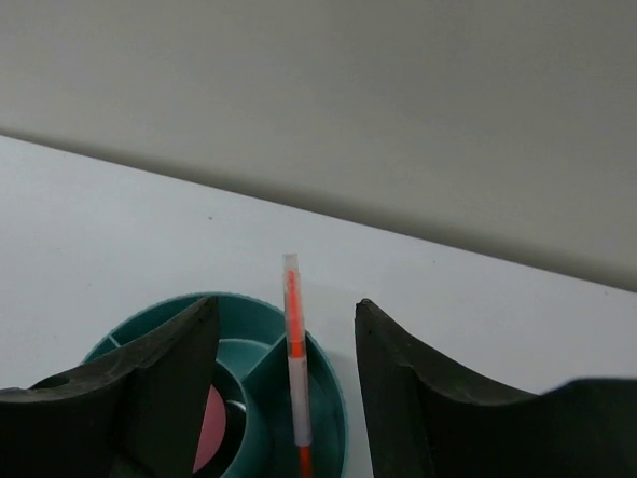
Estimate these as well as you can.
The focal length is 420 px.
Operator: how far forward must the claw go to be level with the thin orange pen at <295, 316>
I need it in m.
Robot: Approx. 0.037 m.
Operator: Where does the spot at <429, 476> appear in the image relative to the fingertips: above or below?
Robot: Below.
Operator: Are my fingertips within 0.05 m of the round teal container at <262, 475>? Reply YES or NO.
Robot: NO.
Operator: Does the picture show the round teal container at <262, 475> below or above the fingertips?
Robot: Below.
